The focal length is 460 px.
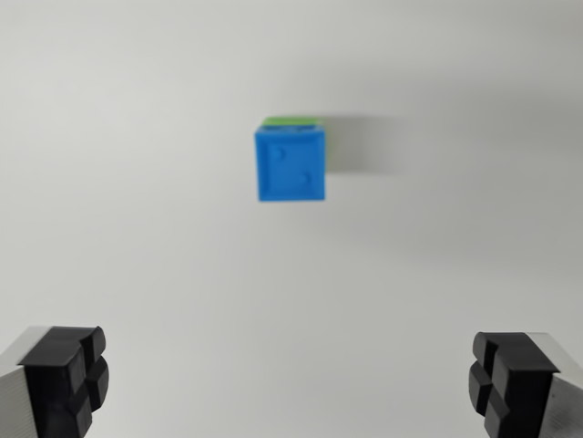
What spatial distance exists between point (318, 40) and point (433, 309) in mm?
302

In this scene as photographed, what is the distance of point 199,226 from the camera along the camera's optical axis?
477mm

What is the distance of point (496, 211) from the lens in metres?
0.473

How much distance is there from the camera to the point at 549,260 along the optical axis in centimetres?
48.8

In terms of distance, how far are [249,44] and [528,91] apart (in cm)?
26.7

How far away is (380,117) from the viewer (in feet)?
1.466

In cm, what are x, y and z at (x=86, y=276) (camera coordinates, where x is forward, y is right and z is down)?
(49.2, -22.5, 6.0)

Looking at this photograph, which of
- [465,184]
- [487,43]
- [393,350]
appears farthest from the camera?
[393,350]

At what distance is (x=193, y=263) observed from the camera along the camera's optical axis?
1.603 feet

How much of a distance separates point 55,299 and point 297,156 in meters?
0.327

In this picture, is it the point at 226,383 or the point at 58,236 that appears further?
the point at 226,383

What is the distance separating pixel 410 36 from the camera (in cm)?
42.7

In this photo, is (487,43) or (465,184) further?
(465,184)

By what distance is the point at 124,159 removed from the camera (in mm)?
458

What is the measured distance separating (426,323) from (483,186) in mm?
159

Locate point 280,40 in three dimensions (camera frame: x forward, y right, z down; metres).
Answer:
(0.428, -0.017, -0.166)

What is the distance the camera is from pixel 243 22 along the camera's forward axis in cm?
42.3

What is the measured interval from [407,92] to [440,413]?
1.201 feet

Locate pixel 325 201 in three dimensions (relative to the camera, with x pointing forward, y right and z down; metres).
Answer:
(0.470, 0.027, -0.020)

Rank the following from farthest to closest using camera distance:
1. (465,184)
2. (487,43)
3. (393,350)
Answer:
(393,350) → (465,184) → (487,43)

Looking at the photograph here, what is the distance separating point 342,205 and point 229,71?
0.560 ft

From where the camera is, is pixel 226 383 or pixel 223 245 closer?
pixel 223 245

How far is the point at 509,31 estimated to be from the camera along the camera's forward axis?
1.398 feet
